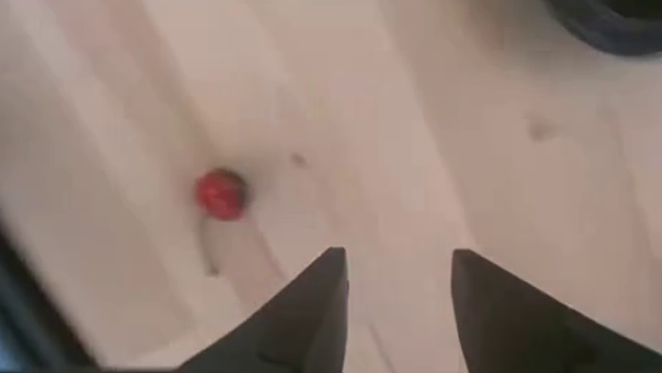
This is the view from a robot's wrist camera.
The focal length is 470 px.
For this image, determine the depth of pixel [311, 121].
216 mm
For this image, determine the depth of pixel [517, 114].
227 mm
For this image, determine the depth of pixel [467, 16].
215 mm
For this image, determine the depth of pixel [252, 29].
206 mm
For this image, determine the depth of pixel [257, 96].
211 mm
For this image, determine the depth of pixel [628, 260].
249 mm
